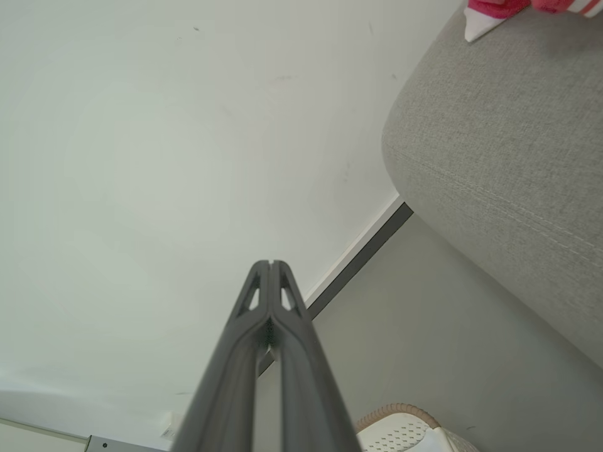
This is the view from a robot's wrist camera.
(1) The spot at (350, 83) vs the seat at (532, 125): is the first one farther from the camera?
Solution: Yes
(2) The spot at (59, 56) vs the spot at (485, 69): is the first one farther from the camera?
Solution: Yes
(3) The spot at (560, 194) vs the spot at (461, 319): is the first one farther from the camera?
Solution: No
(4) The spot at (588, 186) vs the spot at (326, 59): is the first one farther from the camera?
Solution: No
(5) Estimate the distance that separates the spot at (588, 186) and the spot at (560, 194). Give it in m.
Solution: About 0.015 m
